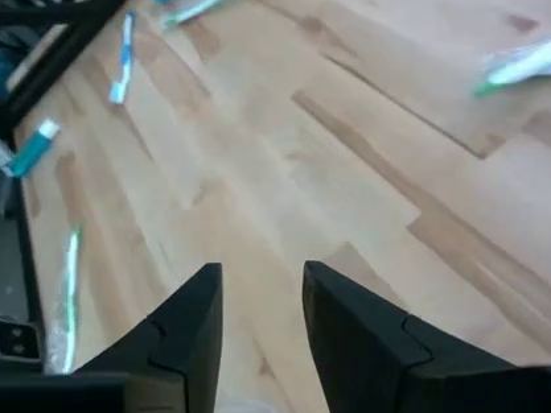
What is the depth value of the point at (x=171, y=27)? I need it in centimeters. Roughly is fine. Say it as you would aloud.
Fifty-two centimetres.

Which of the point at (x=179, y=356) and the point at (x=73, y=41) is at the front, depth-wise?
The point at (x=179, y=356).

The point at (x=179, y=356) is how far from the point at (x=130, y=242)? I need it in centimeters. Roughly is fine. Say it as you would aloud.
Thirty-five centimetres.

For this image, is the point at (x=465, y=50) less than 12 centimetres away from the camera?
No.

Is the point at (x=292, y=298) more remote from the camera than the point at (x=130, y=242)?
No.

